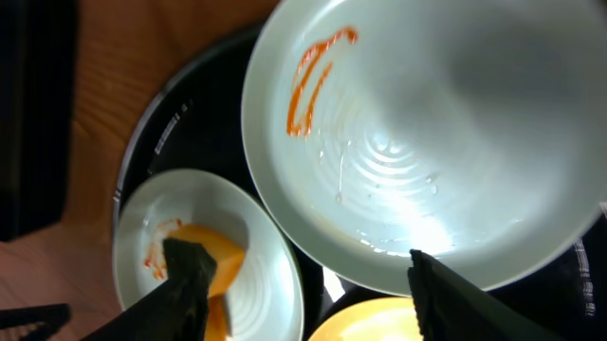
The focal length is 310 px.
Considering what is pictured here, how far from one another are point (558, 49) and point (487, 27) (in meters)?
0.034

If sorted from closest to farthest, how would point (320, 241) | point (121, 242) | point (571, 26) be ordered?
1. point (571, 26)
2. point (320, 241)
3. point (121, 242)

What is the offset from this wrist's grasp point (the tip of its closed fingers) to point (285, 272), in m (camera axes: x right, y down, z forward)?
(-0.011, 0.040, 0.128)

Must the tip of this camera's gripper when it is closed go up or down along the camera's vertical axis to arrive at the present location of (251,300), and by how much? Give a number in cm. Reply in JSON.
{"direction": "down", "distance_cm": 6.9}

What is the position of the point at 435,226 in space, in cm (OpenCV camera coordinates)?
(7.7, 3.3, 17.5)

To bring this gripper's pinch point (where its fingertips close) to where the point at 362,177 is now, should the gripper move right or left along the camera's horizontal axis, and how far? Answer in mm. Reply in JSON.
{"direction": "right", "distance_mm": 38}

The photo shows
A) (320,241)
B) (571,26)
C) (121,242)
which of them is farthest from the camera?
(121,242)

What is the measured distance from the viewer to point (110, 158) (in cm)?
30.0

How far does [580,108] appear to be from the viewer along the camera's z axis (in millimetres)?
147

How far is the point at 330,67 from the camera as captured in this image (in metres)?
0.180

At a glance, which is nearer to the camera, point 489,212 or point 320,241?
point 489,212

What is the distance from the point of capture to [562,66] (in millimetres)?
150

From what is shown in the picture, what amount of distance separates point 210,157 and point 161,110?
0.056 m

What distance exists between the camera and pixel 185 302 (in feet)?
0.258

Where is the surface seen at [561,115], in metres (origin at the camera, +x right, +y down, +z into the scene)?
(0.129, -0.027, 0.150)

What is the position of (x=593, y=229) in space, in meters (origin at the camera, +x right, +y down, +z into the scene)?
(0.147, 0.030, 0.153)

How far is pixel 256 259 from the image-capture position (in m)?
0.236

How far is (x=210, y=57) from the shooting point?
0.227m

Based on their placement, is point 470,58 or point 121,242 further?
point 121,242

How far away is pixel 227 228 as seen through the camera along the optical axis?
0.805 ft

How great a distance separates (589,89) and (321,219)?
156mm

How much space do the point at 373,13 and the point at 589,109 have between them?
4.52 inches

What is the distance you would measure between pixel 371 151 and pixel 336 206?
4.4cm

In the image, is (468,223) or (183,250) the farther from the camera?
(183,250)

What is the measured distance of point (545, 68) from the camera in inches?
5.99

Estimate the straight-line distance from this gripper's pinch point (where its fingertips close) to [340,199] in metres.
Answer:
0.108

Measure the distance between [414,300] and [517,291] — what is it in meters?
0.117
